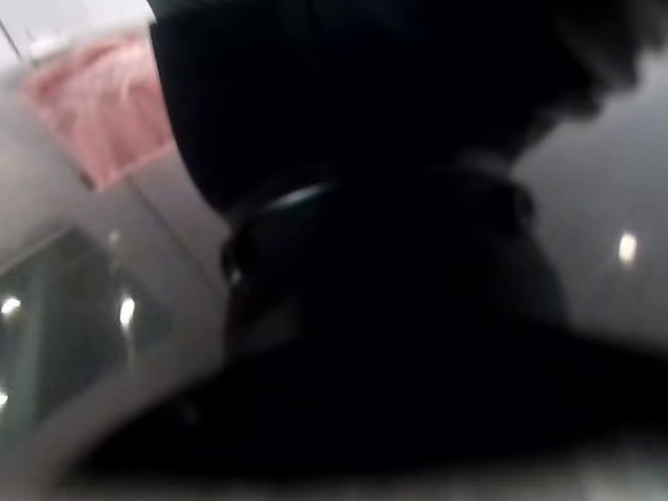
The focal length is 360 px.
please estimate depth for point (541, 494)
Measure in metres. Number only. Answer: 0.112
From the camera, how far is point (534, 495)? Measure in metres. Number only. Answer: 0.112
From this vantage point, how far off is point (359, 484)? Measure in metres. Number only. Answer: 0.125
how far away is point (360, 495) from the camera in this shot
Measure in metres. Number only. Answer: 0.123
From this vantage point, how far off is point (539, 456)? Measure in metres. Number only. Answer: 0.121
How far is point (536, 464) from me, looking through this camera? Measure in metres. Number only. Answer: 0.119
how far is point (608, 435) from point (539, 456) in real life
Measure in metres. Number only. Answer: 0.028
